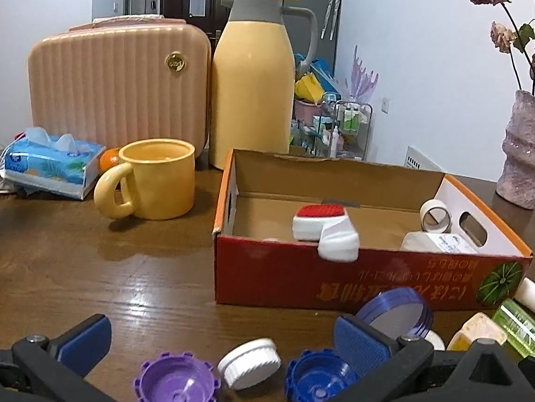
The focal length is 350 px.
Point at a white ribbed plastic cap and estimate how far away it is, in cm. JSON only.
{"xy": [250, 362], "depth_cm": 20.6}
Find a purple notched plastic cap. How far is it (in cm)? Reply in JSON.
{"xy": [177, 389], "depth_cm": 21.7}
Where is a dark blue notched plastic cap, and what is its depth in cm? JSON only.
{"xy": [316, 382], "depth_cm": 22.6}
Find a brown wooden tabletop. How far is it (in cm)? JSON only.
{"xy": [84, 274], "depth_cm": 32.9}
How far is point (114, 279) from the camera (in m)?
0.326
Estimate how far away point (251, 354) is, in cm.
21.0
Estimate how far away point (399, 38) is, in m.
1.509
